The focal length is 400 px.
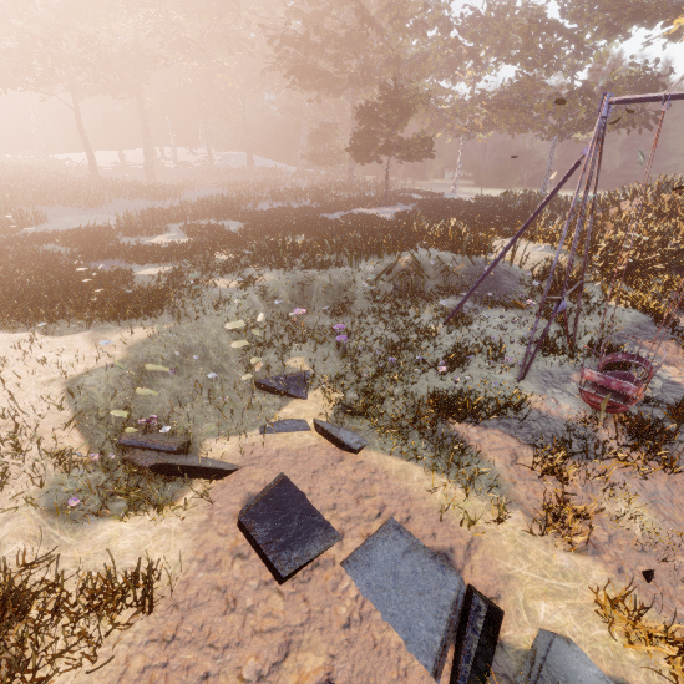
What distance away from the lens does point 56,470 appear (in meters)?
6.60

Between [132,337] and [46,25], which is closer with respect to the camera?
[132,337]

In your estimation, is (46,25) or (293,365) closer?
(293,365)

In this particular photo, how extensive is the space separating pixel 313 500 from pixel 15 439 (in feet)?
17.3

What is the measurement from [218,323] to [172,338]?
1284 mm

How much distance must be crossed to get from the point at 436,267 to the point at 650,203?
1513 centimetres

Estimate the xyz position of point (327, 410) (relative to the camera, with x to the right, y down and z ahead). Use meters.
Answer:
(-0.33, 1.51, 8.90)

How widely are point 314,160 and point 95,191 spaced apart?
2673cm

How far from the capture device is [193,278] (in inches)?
557

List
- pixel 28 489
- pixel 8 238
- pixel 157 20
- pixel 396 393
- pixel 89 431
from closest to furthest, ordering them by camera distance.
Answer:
pixel 28 489, pixel 89 431, pixel 396 393, pixel 8 238, pixel 157 20

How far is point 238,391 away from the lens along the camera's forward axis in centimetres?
967

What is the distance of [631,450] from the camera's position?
7.75 meters

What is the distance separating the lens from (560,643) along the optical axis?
4.65 metres

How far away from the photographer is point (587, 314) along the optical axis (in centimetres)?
1304

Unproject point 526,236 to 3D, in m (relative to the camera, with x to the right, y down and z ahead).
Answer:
(9.32, -5.37, 20.00)

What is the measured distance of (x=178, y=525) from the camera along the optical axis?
6.24 m

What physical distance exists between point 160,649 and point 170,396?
5592 millimetres

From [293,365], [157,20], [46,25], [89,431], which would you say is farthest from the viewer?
[157,20]

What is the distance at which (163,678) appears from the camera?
4456 millimetres

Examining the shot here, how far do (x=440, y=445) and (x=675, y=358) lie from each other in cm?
835

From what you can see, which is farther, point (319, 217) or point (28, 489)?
point (319, 217)

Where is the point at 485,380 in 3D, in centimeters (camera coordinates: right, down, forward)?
(351, 94, 977)

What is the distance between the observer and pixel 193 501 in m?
6.65
